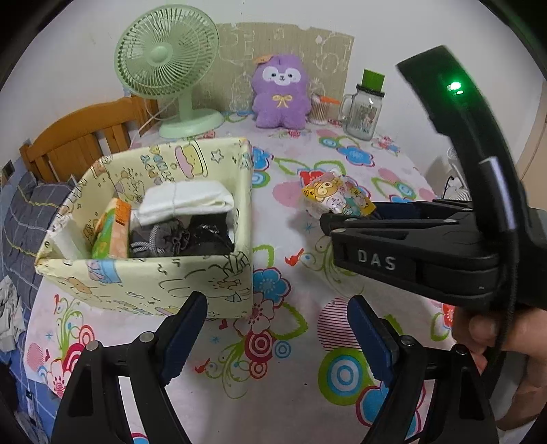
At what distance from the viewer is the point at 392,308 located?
0.195 meters

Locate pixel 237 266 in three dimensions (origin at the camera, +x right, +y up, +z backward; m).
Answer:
(-0.020, -0.015, -0.111)

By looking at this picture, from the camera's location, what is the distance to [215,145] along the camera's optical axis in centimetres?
19.8

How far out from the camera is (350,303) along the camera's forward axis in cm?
11.0

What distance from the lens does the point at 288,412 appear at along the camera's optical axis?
0.130 metres

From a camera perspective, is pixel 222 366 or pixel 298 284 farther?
pixel 298 284

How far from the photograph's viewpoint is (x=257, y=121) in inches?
17.45

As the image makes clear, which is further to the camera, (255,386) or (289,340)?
(289,340)

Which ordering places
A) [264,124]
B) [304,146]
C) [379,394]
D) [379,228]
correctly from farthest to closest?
1. [264,124]
2. [304,146]
3. [379,394]
4. [379,228]

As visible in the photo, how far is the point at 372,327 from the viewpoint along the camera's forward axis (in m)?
0.081

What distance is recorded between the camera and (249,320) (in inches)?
7.15

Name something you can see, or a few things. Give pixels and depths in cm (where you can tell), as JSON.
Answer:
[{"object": "pack", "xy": [333, 196], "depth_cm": 16.6}, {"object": "green lid", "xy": [373, 81], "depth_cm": 34.3}, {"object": "green desk fan", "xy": [168, 68]}, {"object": "purple plush toy", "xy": [280, 92], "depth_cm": 39.5}, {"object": "pale yellow storage box", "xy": [161, 287], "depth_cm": 11.5}, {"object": "folded white cloth", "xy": [186, 202], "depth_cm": 16.4}]

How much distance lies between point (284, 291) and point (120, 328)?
17.8 cm

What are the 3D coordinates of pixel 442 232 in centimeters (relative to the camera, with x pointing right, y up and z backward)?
(7.1, 0.3, -6.8)

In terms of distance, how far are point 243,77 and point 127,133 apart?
435 millimetres

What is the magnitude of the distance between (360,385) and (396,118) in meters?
0.720

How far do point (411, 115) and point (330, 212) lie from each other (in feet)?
2.141

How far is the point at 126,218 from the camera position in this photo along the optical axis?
17.0 centimetres
